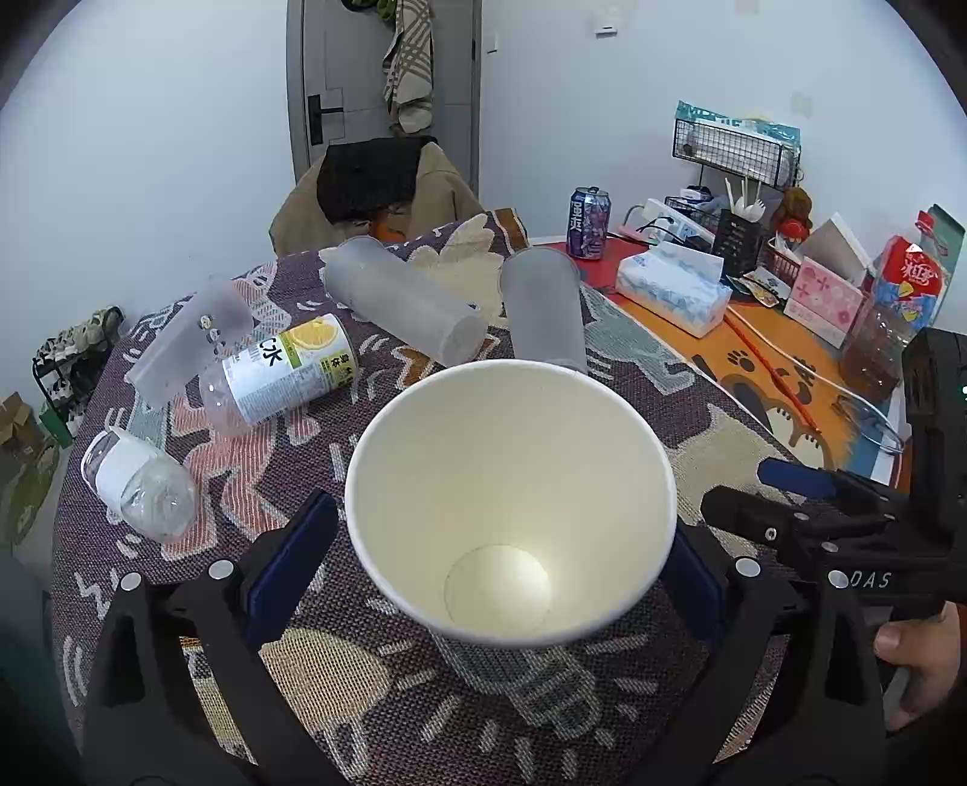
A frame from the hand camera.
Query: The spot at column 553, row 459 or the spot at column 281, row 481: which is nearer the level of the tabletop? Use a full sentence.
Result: Of the spot at column 553, row 459 and the spot at column 281, row 481, the spot at column 281, row 481 is lower.
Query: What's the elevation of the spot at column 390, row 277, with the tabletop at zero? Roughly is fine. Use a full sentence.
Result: Measured up from the tabletop, the spot at column 390, row 277 is at 2 inches.
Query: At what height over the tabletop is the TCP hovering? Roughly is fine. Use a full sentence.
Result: The fingertips are 4 inches off the tabletop.
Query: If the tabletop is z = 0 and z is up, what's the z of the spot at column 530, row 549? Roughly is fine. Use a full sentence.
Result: Measured up from the tabletop, the spot at column 530, row 549 is at 2 inches.
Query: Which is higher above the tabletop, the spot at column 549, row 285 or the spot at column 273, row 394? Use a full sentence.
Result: Of the spot at column 549, row 285 and the spot at column 273, row 394, the spot at column 549, row 285 is higher.
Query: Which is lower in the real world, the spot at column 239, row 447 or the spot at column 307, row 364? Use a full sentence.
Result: Of the spot at column 239, row 447 and the spot at column 307, row 364, the spot at column 239, row 447 is lower.
